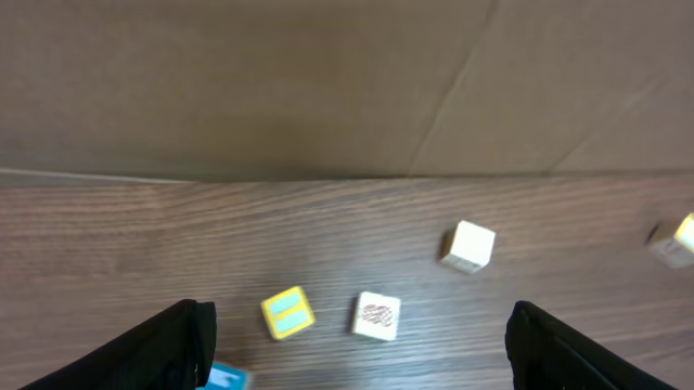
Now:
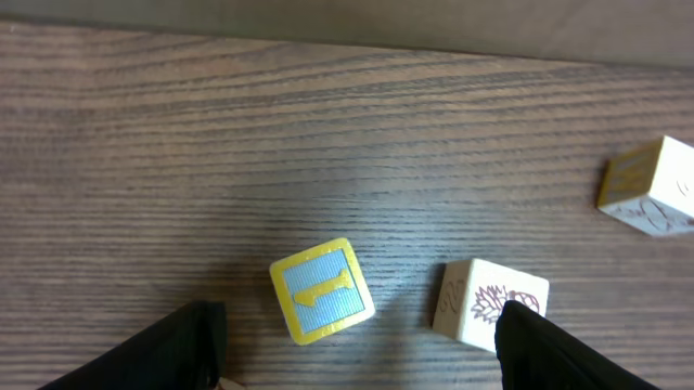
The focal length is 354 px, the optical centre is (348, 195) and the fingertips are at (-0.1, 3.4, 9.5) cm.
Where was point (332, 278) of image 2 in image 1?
[293, 306]
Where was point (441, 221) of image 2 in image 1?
[355, 275]
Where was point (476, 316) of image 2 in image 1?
[363, 319]
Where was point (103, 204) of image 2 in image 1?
[174, 280]
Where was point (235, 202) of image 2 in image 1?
[243, 273]
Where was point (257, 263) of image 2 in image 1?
[256, 305]
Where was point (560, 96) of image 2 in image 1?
[419, 198]
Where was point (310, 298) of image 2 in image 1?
[282, 316]
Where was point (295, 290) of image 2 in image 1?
[273, 313]
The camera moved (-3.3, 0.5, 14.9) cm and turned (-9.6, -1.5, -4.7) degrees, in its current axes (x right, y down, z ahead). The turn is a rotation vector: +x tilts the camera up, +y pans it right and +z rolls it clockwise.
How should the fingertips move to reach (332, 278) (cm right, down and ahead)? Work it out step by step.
In image 1: (293, 306)
Lens distortion: small
With the camera's turn undone = (293, 306) rotated by (9.6, 1.5, 4.7) degrees = (298, 239)
Shift in y = 239 - 278 = -39 px
Pixels from centre = 239 - 195 = 44 px
Depth = (focal length * move down - pixels from centre * move ahead) / shift = (354 * 0.5 - 44 * 14.9) / (-39) = (177 - 655.6) / (-39) = -478.6 / (-39) = 12.3 cm
Right of the camera = (x - centre x) * depth / focal length = (332 - 348) * 12.3 / 354 = -0.6 cm
Down from the camera = (y - centre y) * depth / focal length = (278 - 195) * 12.3 / 354 = 2.9 cm
From the fingertips = (right, down, depth) - fingertips = (-0.6, 2.9, 12.3) - (-0.1, 3.4, 9.5) = (-0.5, -0.5, 2.8) cm
Is that point where the fingertips would close? no
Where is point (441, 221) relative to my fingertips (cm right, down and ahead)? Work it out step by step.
In image 1: (355, 275)
Lens distortion: small
With the camera's turn undone = (355, 275) rotated by (9.6, 1.5, 4.7) degrees = (360, 215)
Shift in x = 360 - 441 = -81 px
Pixels from centre = 360 - 348 = 12 px
Depth = (focal length * move right - pixels from centre * move ahead) / shift = (354 * (-3.3) - 12 * 14.9) / (-81) = (-1168.2 - 178.8) / (-81) = -1347 / (-81) = 16.6 cm
Right of the camera = (x - centre x) * depth / focal length = (441 - 348) * 16.6 / 354 = 4.4 cm
Down from the camera = (y - centre y) * depth / focal length = (221 - 195) * 16.6 / 354 = 1.2 cm
From the fingertips = (right, down, depth) - fingertips = (4.4, 1.2, 16.6) - (-0.1, 3.4, 9.5) = (4.5, -2.2, 7.1) cm
Is that point where the fingertips would close? no
